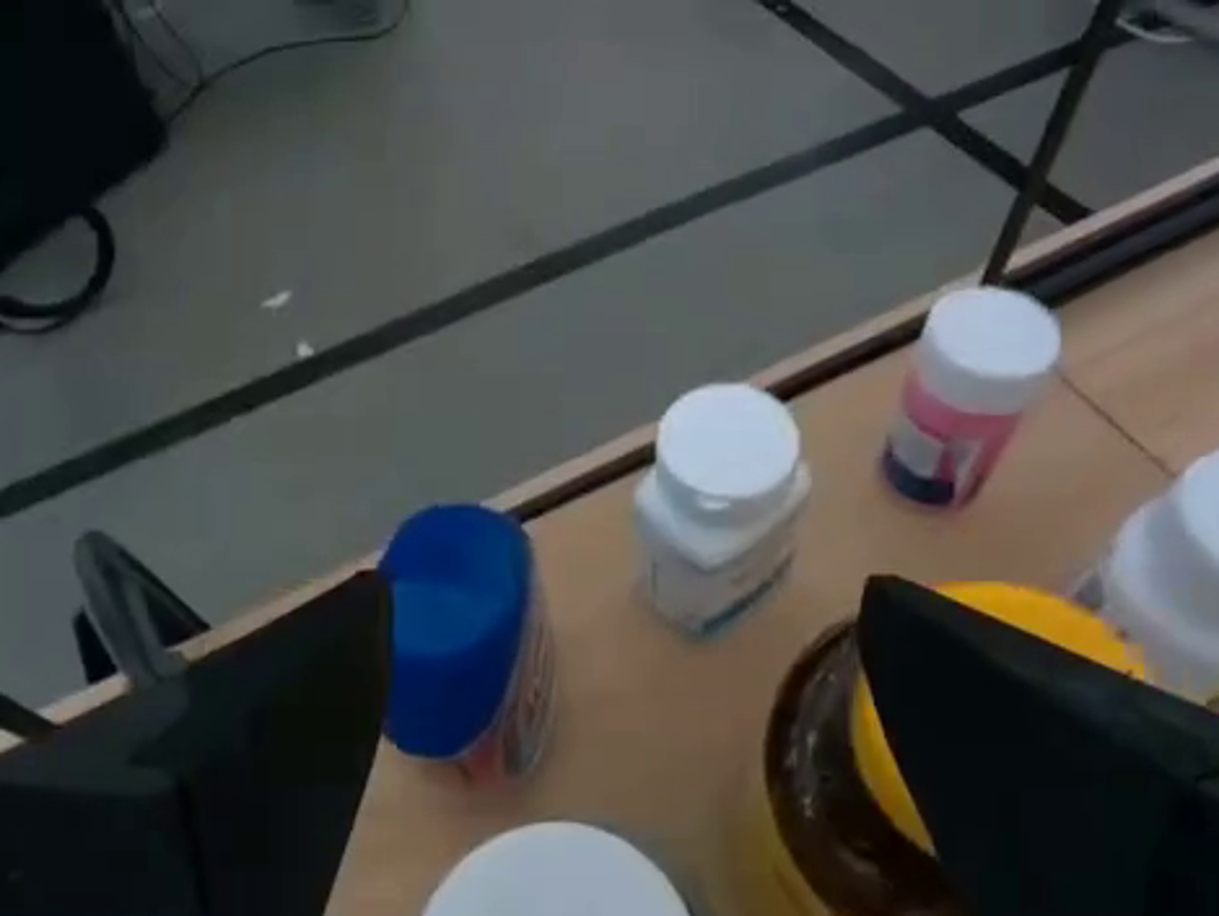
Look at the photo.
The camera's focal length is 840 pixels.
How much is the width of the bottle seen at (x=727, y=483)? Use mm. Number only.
49
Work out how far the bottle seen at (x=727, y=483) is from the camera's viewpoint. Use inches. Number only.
8.7
